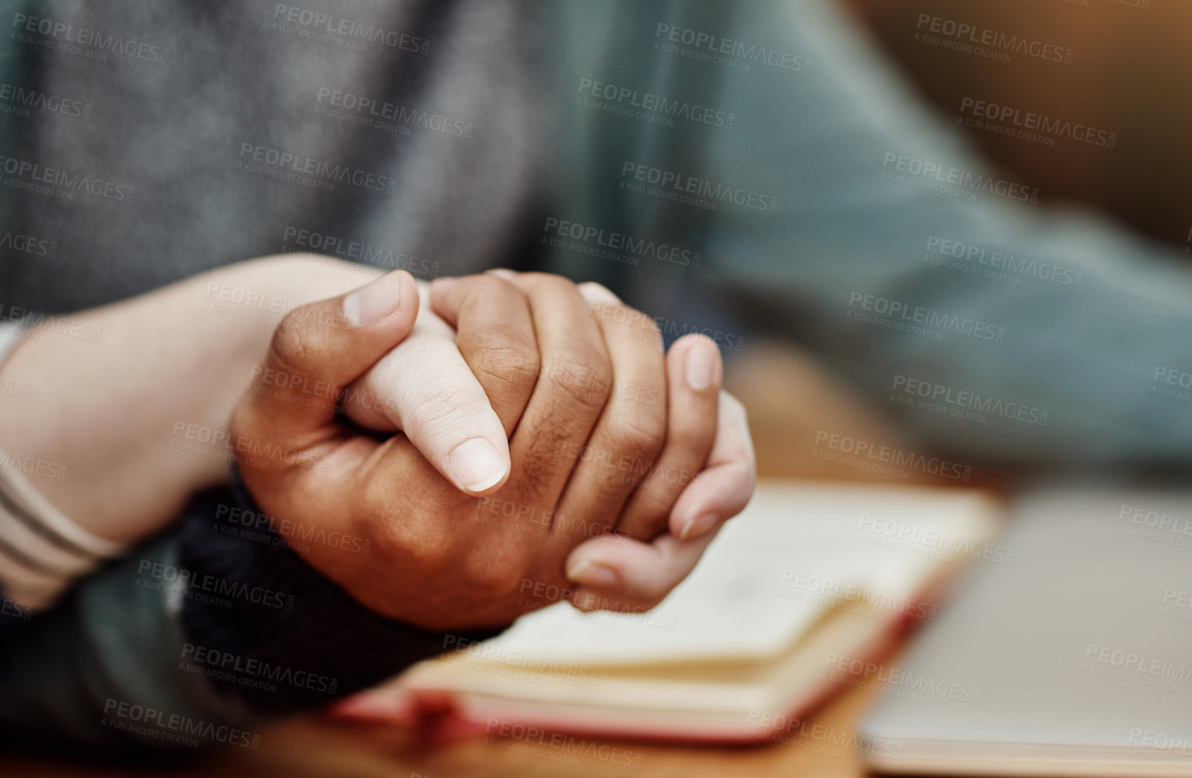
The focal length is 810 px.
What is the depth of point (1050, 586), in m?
0.304
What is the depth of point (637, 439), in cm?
21.2
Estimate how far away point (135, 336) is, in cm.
26.5
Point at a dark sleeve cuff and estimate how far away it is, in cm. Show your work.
Location: (280, 615)
Edges: (182, 550), (383, 679)
Size in the image = √((383 - 182)² + (679 - 550)²) = 239 px
Physical size ≈ 7.2 cm
Distance from the camera = focal length · physical size / size in the image = 810 · 7.2 / 239 = 24.4 cm
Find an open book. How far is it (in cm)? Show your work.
Location: (720, 627)
Edges: (343, 712), (997, 526)
Size in the image = √((997 - 343)² + (712 - 526)²) = 680 px
Physical size ≈ 23.1 cm
Distance from the camera = focal length · physical size / size in the image = 810 · 23.1 / 680 = 27.5 cm
